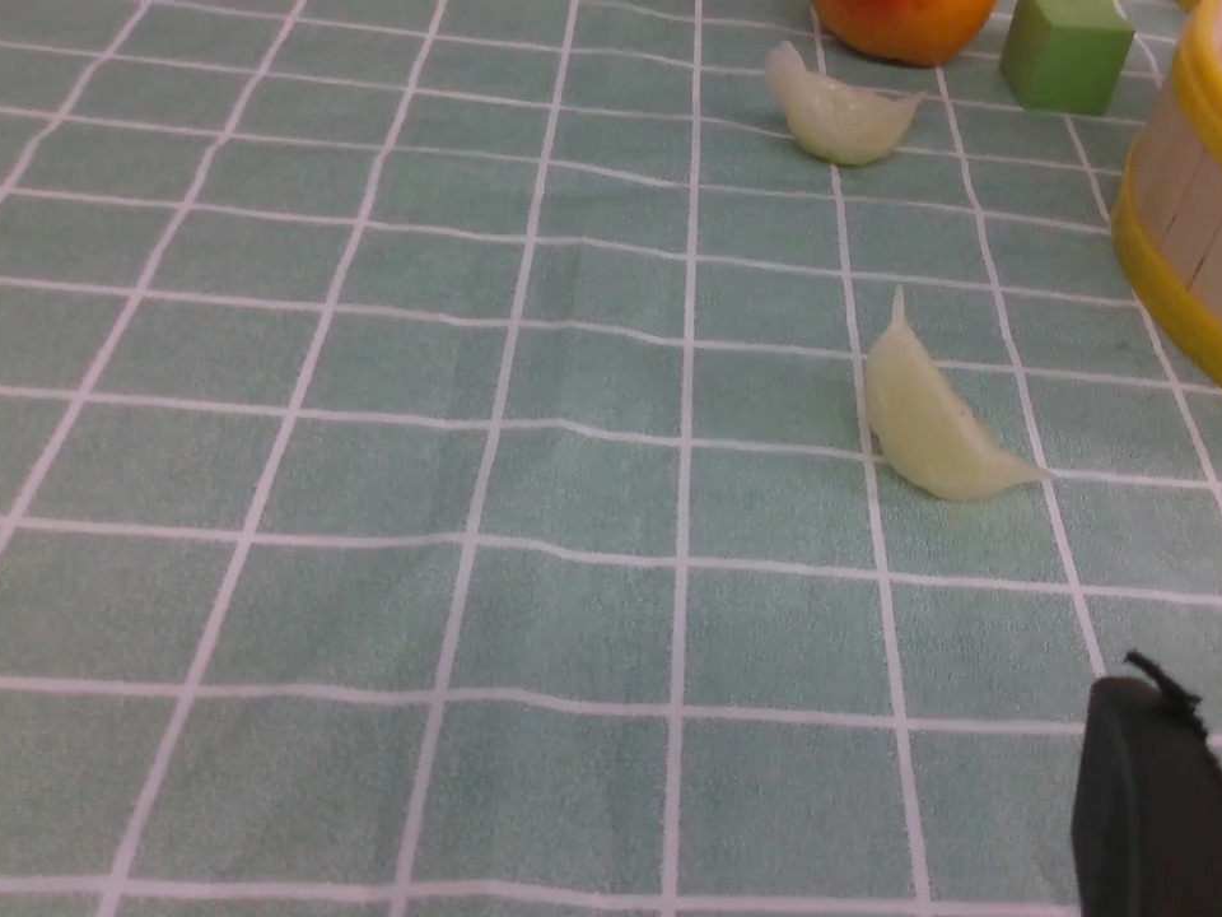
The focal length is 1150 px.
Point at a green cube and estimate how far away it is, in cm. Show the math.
Pixel: (1067, 46)
Endpoints: (1001, 57), (1127, 57)
Size in the image = 1127 - 1001 = 126 px
Actual size ≈ 4.8 cm
Distance = focal length × actual size / size in the image = 1150 × 4.8 / 126 = 43.8 cm
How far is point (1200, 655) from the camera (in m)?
0.268
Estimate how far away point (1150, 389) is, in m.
0.335
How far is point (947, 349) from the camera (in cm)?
33.5
